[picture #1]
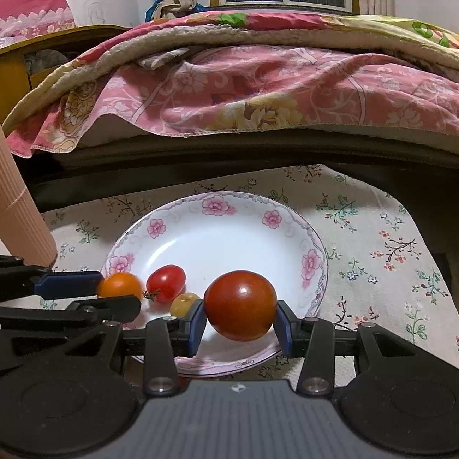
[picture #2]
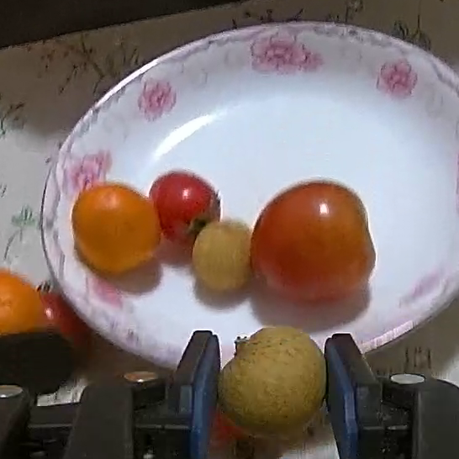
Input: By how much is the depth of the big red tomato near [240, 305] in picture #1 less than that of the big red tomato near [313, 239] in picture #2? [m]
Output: 0.077 meters
